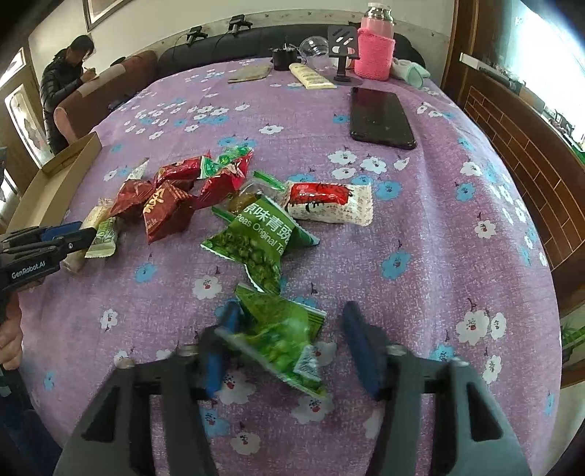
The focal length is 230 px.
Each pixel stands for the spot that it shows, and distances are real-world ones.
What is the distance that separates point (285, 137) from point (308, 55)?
358 mm

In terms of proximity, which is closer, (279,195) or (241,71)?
(279,195)

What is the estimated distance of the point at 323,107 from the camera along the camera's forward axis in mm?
262

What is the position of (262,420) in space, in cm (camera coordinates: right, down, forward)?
(-1.6, 9.1, 9.1)

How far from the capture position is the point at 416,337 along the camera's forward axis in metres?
0.097

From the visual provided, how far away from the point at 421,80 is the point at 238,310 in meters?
0.520

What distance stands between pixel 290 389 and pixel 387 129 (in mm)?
262

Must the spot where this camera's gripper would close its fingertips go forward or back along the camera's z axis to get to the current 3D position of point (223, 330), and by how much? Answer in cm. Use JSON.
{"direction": "back", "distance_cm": 3.8}

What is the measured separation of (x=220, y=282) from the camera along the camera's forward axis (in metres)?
0.137

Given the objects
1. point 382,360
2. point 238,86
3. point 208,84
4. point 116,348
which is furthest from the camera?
point 208,84

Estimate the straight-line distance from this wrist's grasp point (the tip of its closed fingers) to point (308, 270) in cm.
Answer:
2.5

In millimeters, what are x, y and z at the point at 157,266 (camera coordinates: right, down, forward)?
(-101, 14, 146)

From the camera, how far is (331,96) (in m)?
0.283

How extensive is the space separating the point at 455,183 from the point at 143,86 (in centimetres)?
193.1

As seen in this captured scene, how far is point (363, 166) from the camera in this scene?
0.616 ft

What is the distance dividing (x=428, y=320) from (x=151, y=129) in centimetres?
42.2

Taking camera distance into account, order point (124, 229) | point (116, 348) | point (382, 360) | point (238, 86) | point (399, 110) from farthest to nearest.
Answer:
point (238, 86)
point (399, 110)
point (124, 229)
point (116, 348)
point (382, 360)

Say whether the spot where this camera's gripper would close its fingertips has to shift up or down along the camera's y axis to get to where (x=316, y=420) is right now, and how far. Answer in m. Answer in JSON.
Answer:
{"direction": "down", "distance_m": 0.051}

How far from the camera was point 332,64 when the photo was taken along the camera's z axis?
0.376m

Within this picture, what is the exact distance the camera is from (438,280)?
126mm

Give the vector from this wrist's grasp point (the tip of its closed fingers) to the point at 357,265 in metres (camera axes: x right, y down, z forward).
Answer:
(0.040, -0.025, 0.008)

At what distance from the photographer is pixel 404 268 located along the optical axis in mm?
123

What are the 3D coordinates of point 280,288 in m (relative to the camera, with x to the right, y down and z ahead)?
(-0.007, 0.025, 0.132)

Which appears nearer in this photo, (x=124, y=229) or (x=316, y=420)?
(x=316, y=420)

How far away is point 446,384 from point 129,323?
0.183m

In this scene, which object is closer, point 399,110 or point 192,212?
point 192,212

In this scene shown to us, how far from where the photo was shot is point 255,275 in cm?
12.5
